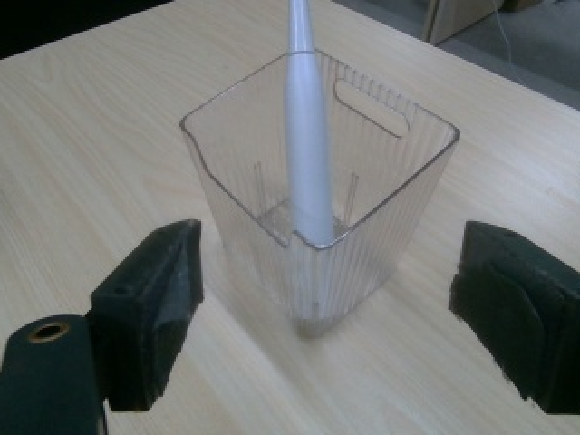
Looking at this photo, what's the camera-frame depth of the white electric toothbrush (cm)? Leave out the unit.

20.8

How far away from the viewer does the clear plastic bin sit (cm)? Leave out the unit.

22.0

